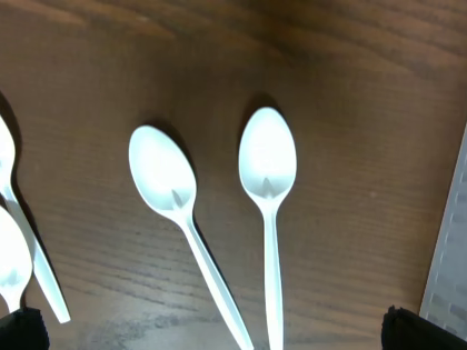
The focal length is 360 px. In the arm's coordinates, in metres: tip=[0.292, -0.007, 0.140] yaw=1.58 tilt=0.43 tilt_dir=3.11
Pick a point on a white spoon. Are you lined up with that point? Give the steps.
White spoon: at (0, 243)
Spot straight below the gripper: (204, 243)
Offset right in the picture ≈ -0.134 m
Offset up in the picture ≈ -0.001 m
Picture right, in the arm's axes = (cos(yaw), sin(yaw)) = (cos(1.58), sin(1.58)) = (-0.009, 1.000)
Picture up, in the arm's axes = (-sin(yaw), cos(yaw)) = (-1.000, -0.009)
Move = offset right × picture right + offset up × picture up = -0.134 × (-0.009, 1.000) + (-0.001) × (-1.000, -0.009) = (0.002, -0.134) m
New position = tip + move = (0.292, -0.007) + (0.002, -0.134) = (0.294, -0.141) m
Distance to move = √(0.002² + (-0.134)²) = 0.134 m
Lined up (within 0.02 m)? 0.134 ≥ 0.02, so no
